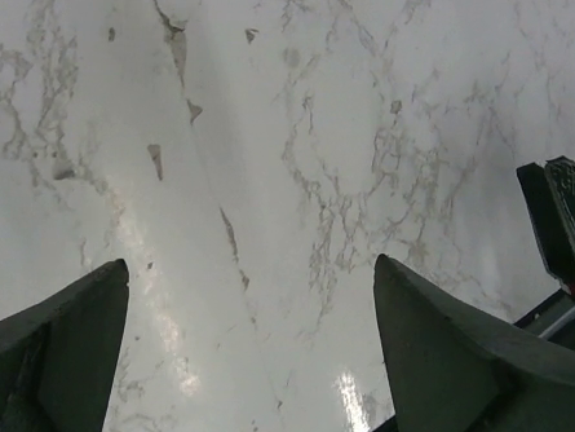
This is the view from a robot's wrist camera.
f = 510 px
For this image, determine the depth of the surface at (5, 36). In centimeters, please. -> The depth is 23.3 cm.
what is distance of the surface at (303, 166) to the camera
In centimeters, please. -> The camera is 33.5 cm from the surface at (303, 166).
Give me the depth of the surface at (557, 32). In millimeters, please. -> 484 mm, roughly.
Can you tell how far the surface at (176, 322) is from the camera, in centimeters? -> Roughly 29.5 cm from the viewpoint.
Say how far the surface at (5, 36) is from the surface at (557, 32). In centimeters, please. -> Just about 47.0 cm.
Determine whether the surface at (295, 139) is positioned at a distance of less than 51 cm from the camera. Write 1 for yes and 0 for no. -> 1
